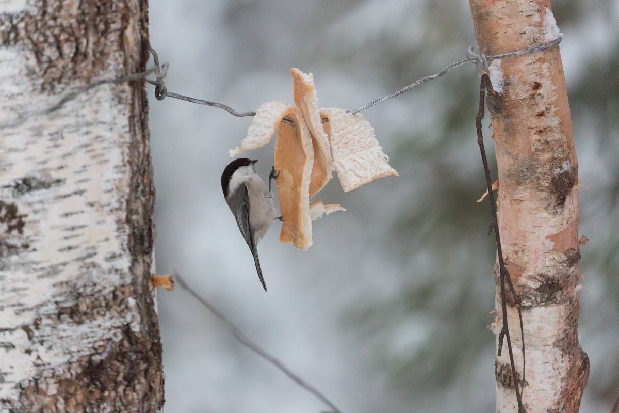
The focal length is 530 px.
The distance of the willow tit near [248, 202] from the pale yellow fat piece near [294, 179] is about thirteen centimetres.
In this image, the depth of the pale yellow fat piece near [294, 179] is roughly forty-four centimetres.
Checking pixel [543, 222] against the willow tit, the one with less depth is pixel [543, 222].
